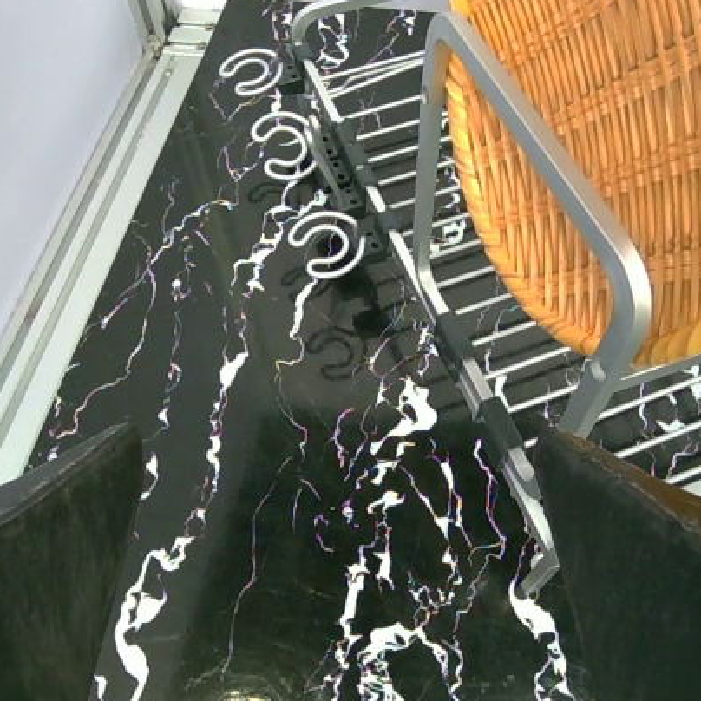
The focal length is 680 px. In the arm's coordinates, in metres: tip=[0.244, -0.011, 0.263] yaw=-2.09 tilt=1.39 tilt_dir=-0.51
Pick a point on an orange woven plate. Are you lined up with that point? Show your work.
Orange woven plate: pixel (700, 68)
Going straight down, the gripper lands at: (362, 630)
Gap right in the picture ≈ 0.094 m
Gap up in the picture ≈ 0.096 m
Picture right, in the arm's axes = (cos(yaw), sin(yaw)) = (cos(-2.09), sin(-2.09)) = (-0.496, -0.868)
Picture up, in the arm's axes = (-sin(yaw), cos(yaw)) = (0.868, -0.496)
Move = gap right · picture right + gap up · picture up = 0.094 · (-0.496, -0.868) + 0.096 · (0.868, -0.496) = (0.037, -0.129) m
Target = tip + move = (0.244, -0.011) + (0.037, -0.129) = (0.281, -0.140) m
Length of the move = √(0.037² + (-0.129)²) = 0.134 m
Lined up (within 0.02 m)? 0.134 ≥ 0.02, so no
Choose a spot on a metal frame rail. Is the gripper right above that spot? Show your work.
Metal frame rail: pixel (511, 370)
Going straight down, the gripper lands at: (362, 630)
Gap right in the picture ≈ 0.099 m
Gap up in the picture ≈ 0.160 m
Picture right, in the arm's axes = (cos(yaw), sin(yaw)) = (cos(-2.09), sin(-2.09)) = (-0.496, -0.868)
Picture up, in the arm's axes = (-sin(yaw), cos(yaw)) = (0.868, -0.496)
Move = gap right · picture right + gap up · picture up = 0.099 · (-0.496, -0.868) + 0.160 · (0.868, -0.496) = (0.090, -0.165) m
Target = tip + move = (0.244, -0.011) + (0.090, -0.165) = (0.334, -0.176) m
Length of the move = √(0.090² + (-0.165)²) = 0.188 m
Lined up (within 0.02 m)? 0.188 ≥ 0.02, so no
